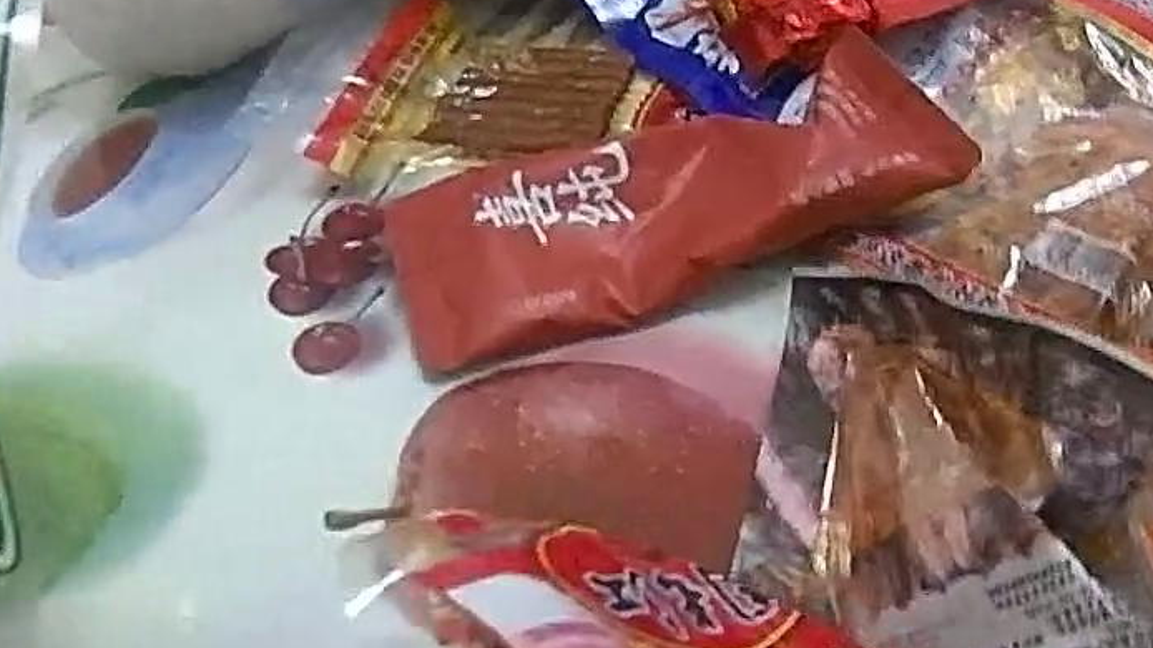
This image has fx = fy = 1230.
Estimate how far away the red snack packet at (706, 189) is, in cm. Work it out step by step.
Real size ≈ 14.6 cm
Endpoints: (400, 302), (937, 106)
Size in the image = √((937 - 400)² + (302 - 106)²) = 572 px
Depth = focal length × real size / size in the image = 1230 × 14.6 / 572 = 31.4 cm
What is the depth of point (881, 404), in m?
0.22
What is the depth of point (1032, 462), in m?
0.20
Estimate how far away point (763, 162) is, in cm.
29.8
